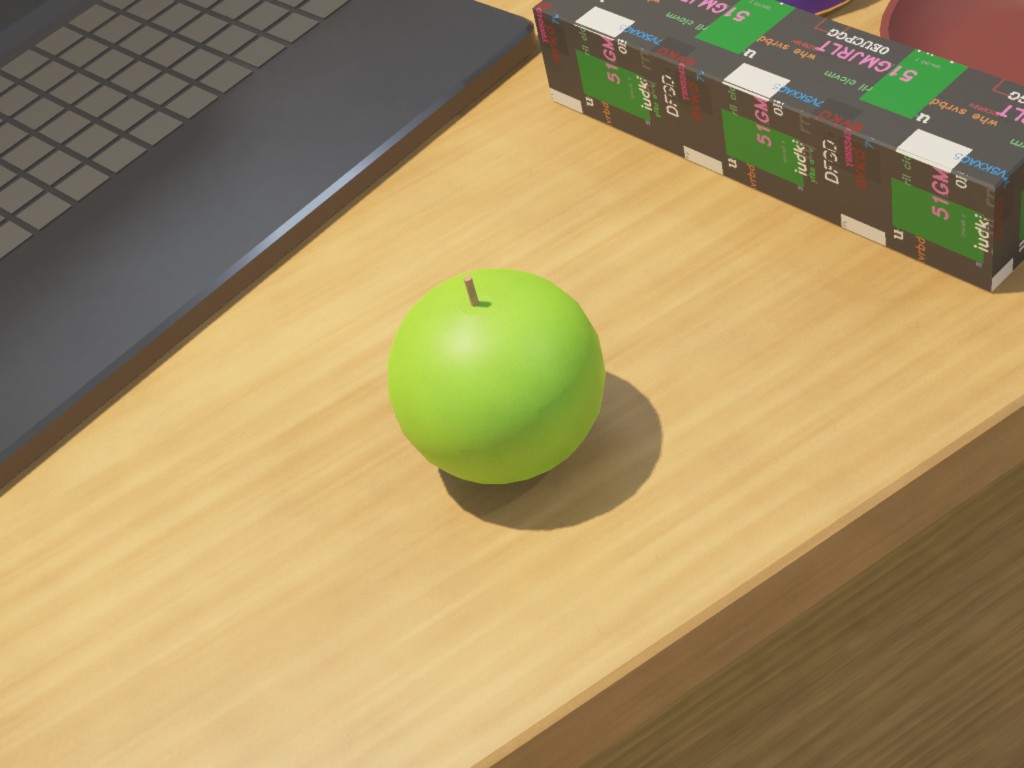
The spot at (211,726) lies at roughly 434 millimeters from the camera.
The spot at (211,726) lies at a distance from the spot at (237,101) of about 284 millimeters.
Measured from the camera, the farther of the spot at (237,101) and the spot at (954,134) is the spot at (237,101).
The depth of the spot at (199,211) is 579 millimeters.
Seen from the camera, the spot at (43,136) lies at a depth of 634 millimeters.
